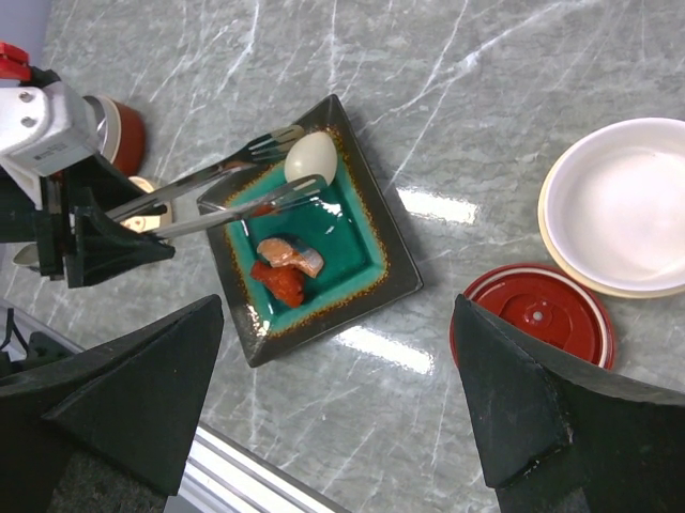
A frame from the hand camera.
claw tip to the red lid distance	23.6 cm
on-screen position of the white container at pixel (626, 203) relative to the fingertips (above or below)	above
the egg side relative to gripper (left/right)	left
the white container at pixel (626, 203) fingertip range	25.5 cm
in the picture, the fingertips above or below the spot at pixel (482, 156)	below
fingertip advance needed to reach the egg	23.3 cm
